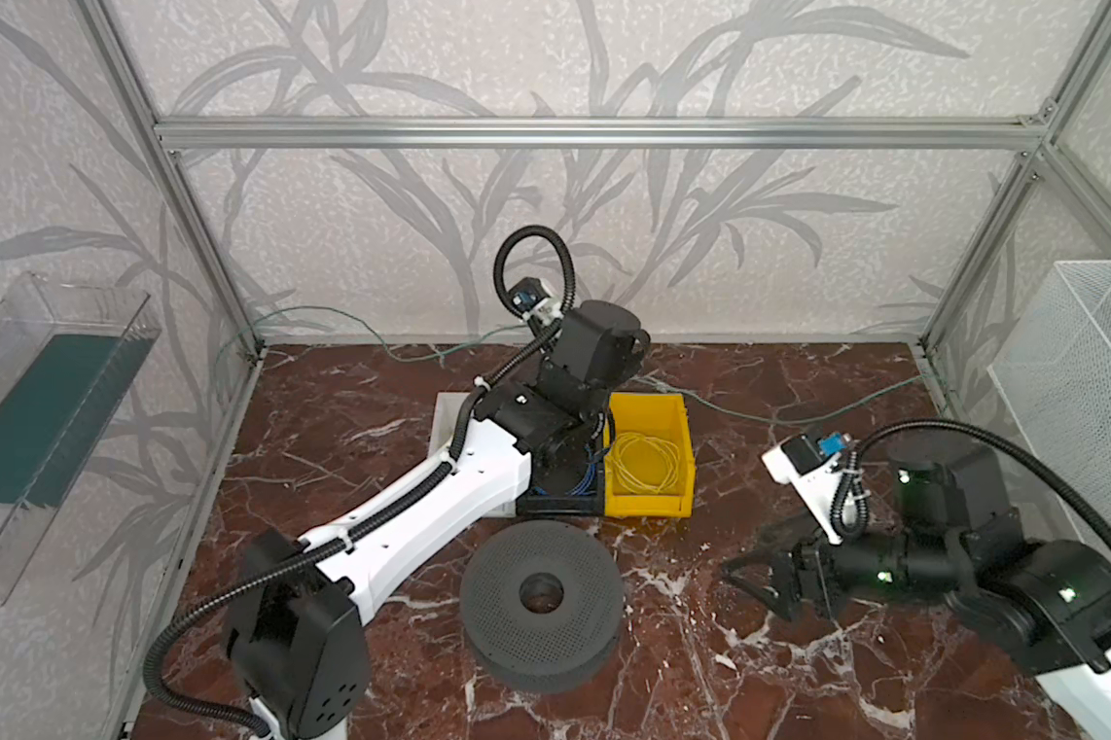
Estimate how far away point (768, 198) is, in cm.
107.4
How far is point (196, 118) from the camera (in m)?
0.961
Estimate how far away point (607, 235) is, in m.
1.126
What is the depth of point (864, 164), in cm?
103.7
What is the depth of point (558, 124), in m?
0.970
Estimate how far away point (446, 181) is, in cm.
104.8
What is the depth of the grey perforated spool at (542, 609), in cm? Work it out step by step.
True span ≈ 19.4 cm
Opposite edges: (461, 609), (623, 609)
Apparent span = 623 - 461 = 162 px
Focal length ≈ 720 px
Depth = focal length × true span / apparent span = 720 × 19.4 / 162 = 86.2 cm
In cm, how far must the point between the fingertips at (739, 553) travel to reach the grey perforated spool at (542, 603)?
34.7
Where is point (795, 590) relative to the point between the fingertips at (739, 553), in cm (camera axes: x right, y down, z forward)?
2.1, 1.0, -9.5
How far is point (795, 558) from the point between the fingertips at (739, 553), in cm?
10.4
